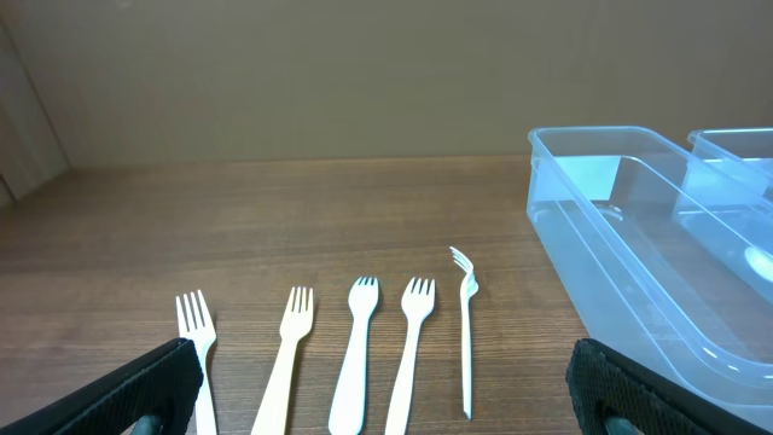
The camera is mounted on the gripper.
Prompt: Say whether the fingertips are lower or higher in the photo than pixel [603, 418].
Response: higher

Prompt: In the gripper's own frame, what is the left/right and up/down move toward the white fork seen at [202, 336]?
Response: left: 15.1 centimeters, then down: 15.6 centimeters

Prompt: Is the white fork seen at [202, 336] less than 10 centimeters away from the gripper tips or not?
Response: no

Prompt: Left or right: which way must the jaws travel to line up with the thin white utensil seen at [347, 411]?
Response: left

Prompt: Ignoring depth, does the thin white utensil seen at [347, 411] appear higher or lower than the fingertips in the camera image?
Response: lower

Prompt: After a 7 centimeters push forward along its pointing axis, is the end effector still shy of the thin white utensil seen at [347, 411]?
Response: yes

